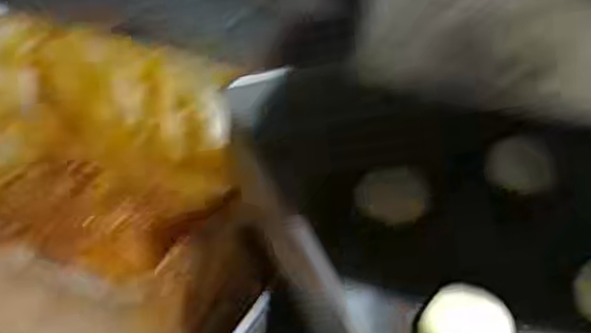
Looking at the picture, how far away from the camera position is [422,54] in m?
0.28

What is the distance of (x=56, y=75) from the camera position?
81.8cm

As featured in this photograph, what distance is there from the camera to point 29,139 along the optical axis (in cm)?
88.4

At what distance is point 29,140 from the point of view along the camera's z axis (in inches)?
34.81

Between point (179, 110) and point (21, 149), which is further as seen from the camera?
point (21, 149)

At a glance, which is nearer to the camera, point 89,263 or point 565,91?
point 565,91

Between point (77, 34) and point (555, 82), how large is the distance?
0.61 m

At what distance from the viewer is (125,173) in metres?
0.83

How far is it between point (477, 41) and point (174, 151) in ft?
1.82

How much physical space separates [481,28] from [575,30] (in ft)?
0.11

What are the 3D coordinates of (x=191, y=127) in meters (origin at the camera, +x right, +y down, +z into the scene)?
(-0.115, -0.043, 0.797)

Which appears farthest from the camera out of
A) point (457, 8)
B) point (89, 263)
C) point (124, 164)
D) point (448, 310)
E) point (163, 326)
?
point (124, 164)

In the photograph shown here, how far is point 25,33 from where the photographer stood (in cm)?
80.9

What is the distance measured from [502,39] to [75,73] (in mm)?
625

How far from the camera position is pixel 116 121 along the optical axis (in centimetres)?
81.3

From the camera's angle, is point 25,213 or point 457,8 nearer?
point 457,8

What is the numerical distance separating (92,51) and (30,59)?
0.09m

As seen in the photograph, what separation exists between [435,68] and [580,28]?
0.05 meters

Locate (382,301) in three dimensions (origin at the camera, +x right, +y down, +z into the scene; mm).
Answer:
(53, 84, 447)

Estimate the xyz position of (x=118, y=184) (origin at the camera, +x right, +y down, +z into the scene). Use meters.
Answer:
(-0.206, 0.021, 0.836)

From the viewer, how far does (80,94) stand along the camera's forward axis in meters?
0.81

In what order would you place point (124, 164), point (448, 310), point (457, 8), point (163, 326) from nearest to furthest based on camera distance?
point (457, 8) → point (448, 310) → point (163, 326) → point (124, 164)

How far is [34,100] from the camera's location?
84.3 centimetres
